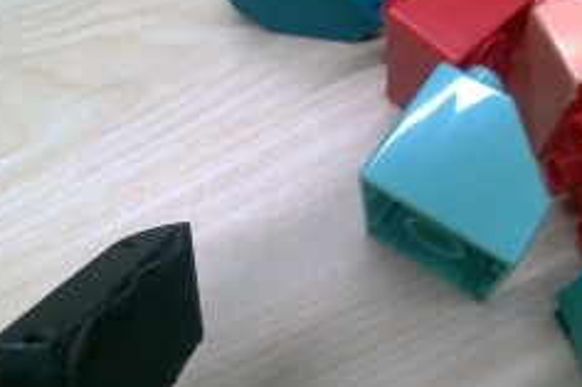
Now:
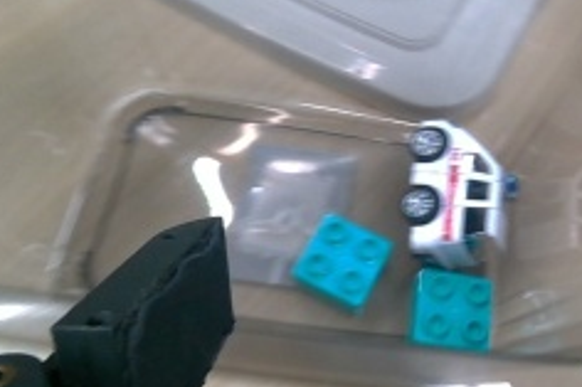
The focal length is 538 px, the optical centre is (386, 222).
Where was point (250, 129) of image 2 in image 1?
out of view
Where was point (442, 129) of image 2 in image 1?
out of view
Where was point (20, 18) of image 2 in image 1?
out of view
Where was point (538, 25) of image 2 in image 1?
out of view
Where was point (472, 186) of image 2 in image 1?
out of view
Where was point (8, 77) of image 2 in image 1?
out of view
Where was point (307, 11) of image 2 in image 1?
out of view
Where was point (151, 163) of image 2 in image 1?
out of view
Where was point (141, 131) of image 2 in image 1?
out of view
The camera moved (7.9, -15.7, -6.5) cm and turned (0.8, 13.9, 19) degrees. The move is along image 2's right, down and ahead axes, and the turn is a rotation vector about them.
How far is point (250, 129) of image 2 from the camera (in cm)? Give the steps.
Same point in image 1: out of view, so can't triangulate
Depth ~ 27.3 cm
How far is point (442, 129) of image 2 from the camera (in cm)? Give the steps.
Same point in image 1: out of view, so can't triangulate
Depth ~ 22.8 cm
